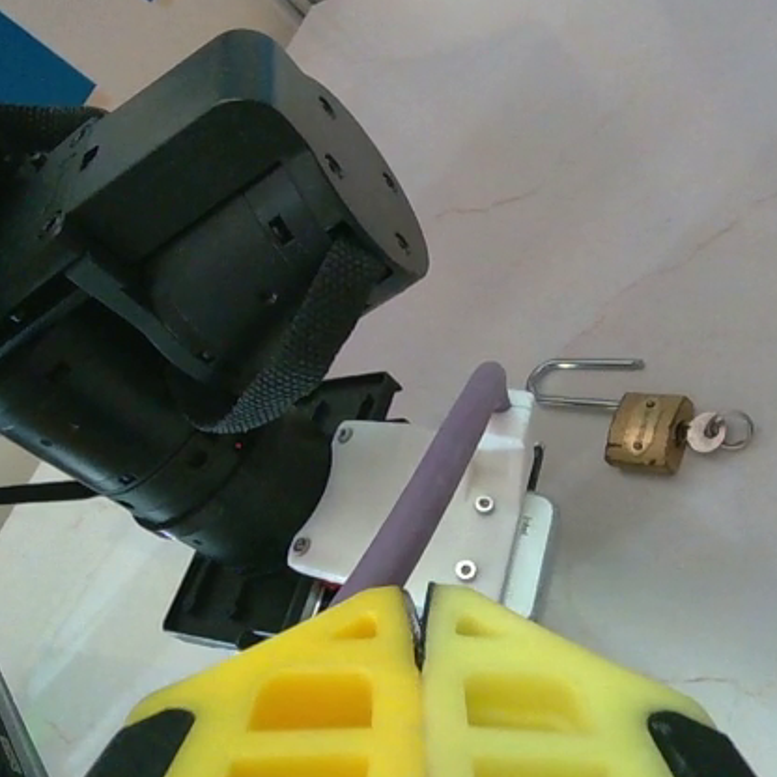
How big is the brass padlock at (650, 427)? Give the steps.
Real size ≈ 3.0 cm
Edge pixels: (643, 471), (656, 394)
Size in the image = √((656 - 643)² + (471 - 394)²) = 78 px
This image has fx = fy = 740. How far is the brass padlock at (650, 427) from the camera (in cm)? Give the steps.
Distance = focal length × real size / size in the image = 740 × 3.0 / 78 = 28.5 cm
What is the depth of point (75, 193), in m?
0.158
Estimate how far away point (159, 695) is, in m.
0.067
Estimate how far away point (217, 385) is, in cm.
18.1
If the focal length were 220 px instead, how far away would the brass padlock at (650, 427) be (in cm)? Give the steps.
Distance = focal length × real size / size in the image = 220 × 3.0 / 78 = 8.5 cm
